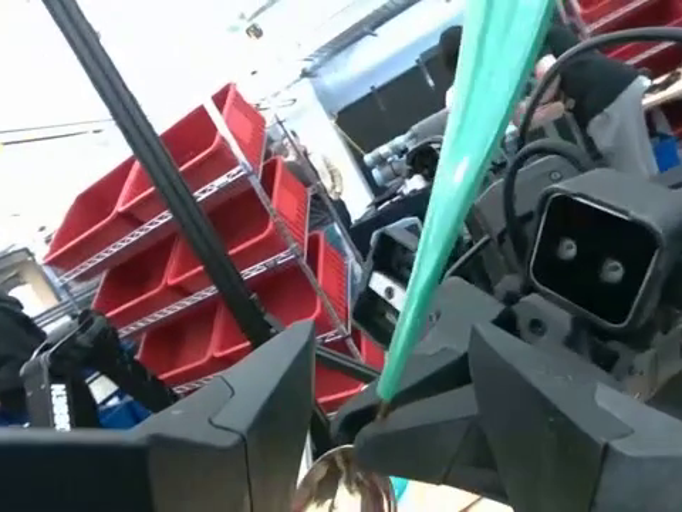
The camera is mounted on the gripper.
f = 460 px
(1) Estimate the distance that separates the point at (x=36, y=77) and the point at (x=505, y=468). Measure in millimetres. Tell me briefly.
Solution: The estimated distance from the point at (x=505, y=468) to the point at (x=36, y=77) is 3913mm.
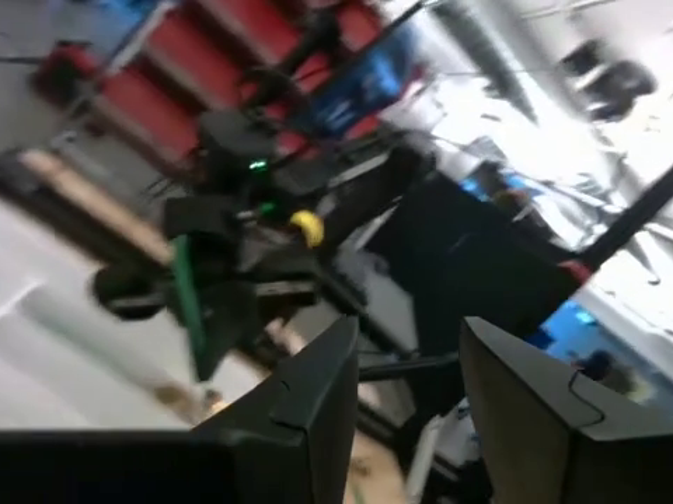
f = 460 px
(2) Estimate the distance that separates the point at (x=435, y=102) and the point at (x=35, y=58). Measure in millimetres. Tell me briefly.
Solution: The estimated distance from the point at (x=35, y=58) to the point at (x=435, y=102) is 3617mm.
